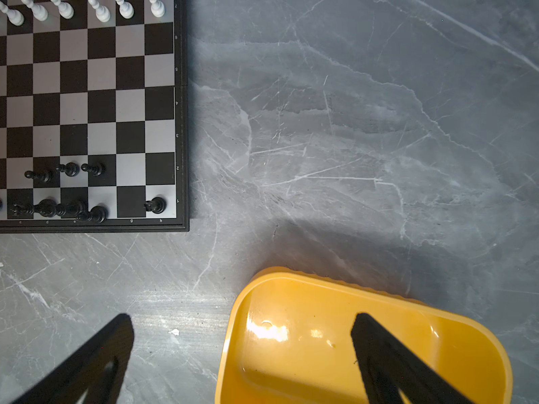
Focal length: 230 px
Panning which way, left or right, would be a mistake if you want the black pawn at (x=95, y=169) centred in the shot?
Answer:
right
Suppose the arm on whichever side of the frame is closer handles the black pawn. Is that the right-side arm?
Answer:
no
